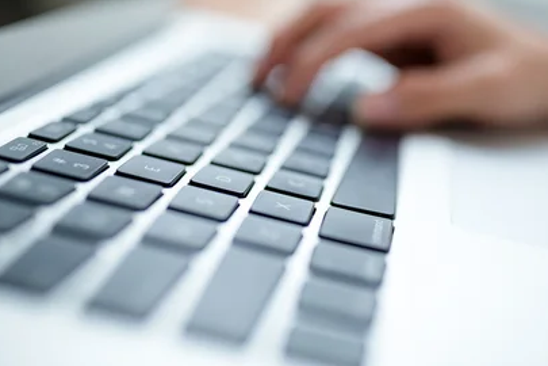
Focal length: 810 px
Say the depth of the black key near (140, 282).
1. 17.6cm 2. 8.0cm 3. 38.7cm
1

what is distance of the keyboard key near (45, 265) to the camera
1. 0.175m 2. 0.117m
1

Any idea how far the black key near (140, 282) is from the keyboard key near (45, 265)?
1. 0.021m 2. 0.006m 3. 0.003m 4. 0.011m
1

